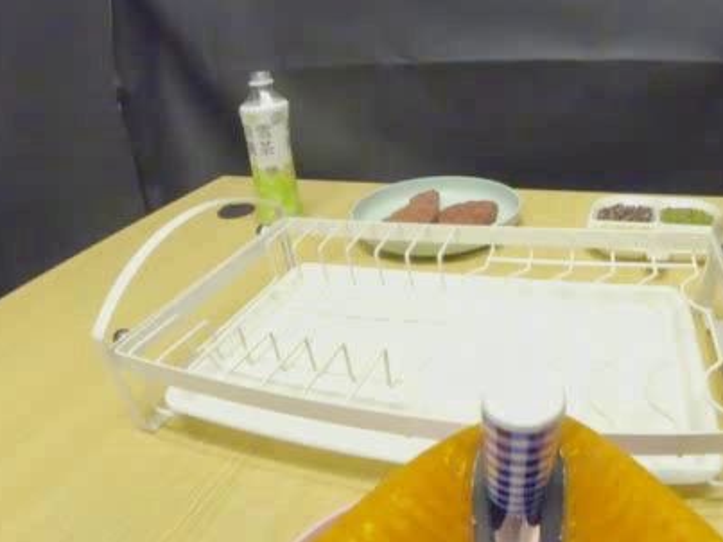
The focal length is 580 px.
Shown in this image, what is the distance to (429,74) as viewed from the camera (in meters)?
0.847

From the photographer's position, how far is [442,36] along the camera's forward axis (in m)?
0.814

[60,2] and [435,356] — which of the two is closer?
[435,356]

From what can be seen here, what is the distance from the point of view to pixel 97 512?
0.971ft

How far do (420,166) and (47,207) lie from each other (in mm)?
687

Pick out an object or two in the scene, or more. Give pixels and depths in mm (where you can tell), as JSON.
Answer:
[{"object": "small divided tray", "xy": [653, 216]}, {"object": "spoon", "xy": [521, 451], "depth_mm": 99}, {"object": "slim bottle", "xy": [268, 148], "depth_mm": 674}, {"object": "round grey-green dish", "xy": [435, 203], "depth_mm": 717}, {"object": "pale wood-grain table", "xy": [38, 472]}, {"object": "dish rack", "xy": [452, 349], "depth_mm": 434}]

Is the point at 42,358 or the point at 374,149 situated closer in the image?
the point at 42,358

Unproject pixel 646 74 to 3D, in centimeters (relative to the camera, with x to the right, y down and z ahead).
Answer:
(40.4, -32.6, 71.7)

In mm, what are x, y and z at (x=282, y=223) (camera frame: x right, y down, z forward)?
(-76, -49, 543)

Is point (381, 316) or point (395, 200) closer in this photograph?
point (381, 316)

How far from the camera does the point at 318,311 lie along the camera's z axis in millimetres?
513

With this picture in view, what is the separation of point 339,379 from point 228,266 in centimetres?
13.8

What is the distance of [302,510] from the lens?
0.297 metres

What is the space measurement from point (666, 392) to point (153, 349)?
404 mm

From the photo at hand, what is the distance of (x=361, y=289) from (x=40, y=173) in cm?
72.8

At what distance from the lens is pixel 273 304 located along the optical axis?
52.9 centimetres

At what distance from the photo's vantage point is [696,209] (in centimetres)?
62.2

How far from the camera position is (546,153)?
832 mm
